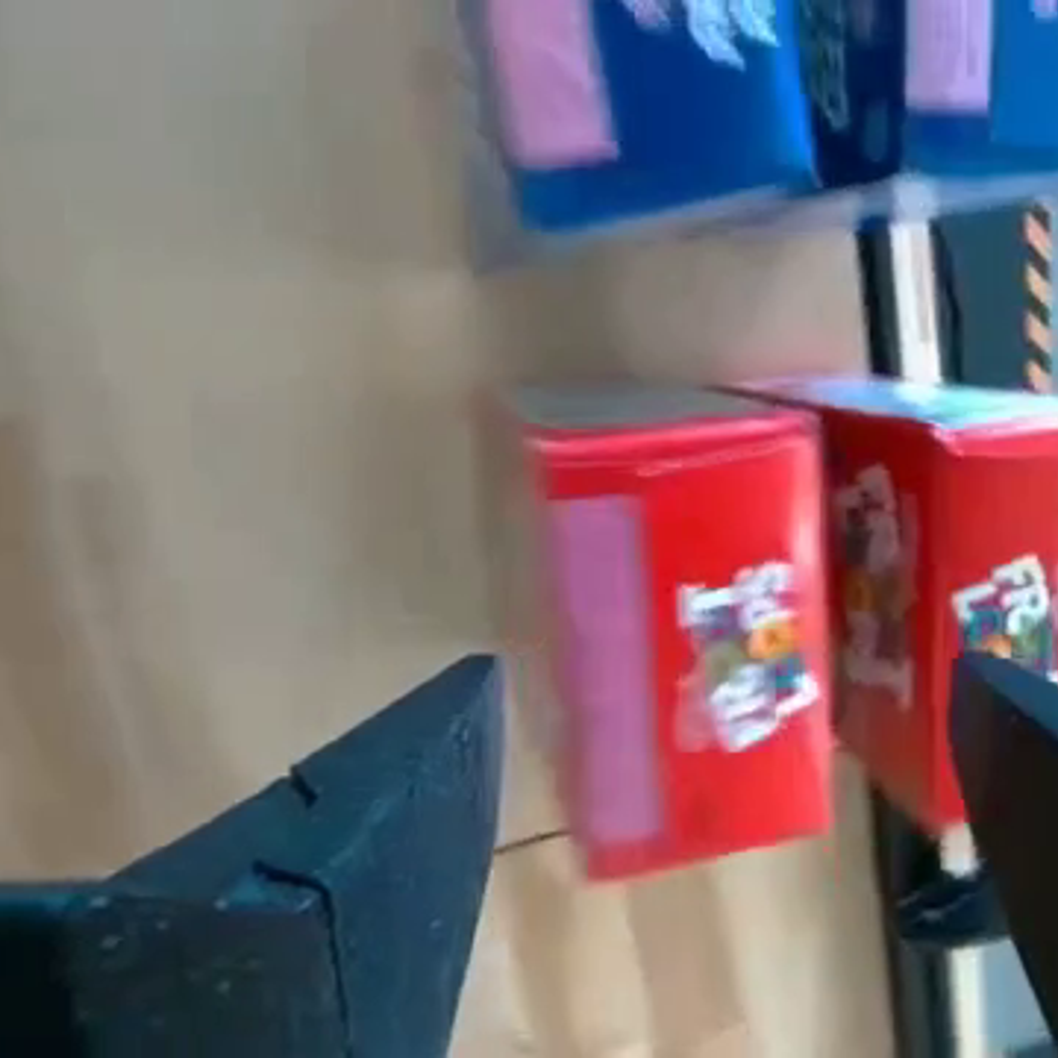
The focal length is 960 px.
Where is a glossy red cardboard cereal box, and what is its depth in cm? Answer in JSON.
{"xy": [677, 471], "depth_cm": 13.8}
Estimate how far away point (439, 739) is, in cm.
8.0
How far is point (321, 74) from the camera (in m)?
0.222
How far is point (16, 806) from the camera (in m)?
0.278
